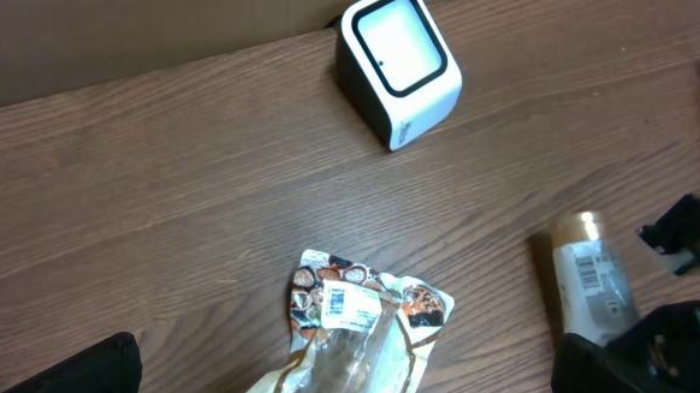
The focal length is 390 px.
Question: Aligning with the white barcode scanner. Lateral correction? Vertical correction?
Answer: 50mm to the right, 41mm up

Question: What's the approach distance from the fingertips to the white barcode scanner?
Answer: 303mm

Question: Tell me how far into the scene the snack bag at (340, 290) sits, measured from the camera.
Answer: 333mm

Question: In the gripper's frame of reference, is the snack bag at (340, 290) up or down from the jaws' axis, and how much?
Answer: 130mm down

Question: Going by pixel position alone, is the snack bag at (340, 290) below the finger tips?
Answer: no

